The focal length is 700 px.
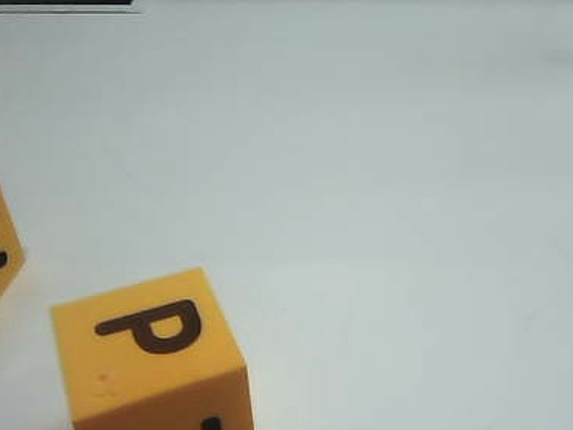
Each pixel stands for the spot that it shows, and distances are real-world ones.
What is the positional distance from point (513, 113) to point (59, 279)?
28.6 centimetres

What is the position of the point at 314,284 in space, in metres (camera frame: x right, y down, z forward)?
(0.013, 0.031, 0.311)

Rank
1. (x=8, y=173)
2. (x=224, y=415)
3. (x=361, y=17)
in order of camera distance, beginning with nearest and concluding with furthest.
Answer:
(x=224, y=415), (x=8, y=173), (x=361, y=17)

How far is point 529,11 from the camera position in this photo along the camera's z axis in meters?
0.579

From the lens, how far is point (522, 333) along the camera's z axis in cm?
28.0

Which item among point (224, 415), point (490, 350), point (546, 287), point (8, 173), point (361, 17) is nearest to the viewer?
point (224, 415)

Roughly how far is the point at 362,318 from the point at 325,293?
22 millimetres

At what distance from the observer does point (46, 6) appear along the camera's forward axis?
0.616m

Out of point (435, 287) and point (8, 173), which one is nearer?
point (435, 287)

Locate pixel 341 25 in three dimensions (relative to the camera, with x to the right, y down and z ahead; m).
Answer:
(0.044, -0.151, 0.567)

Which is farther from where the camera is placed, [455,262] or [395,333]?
[455,262]

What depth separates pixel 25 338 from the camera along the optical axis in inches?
11.47

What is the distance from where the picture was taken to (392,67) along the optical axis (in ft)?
1.640

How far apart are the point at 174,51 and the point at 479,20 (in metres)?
0.242

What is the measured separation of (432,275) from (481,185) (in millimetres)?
82

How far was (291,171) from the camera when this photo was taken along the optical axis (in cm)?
38.9

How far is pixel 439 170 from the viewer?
0.385 m

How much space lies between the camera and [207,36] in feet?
1.823

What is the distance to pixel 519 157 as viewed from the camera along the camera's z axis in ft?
1.290

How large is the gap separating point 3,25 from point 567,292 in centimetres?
48.2

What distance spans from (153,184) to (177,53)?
0.581 feet

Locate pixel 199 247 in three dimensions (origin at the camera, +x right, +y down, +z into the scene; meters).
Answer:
(-0.041, 0.016, 0.337)

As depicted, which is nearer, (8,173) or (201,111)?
(8,173)
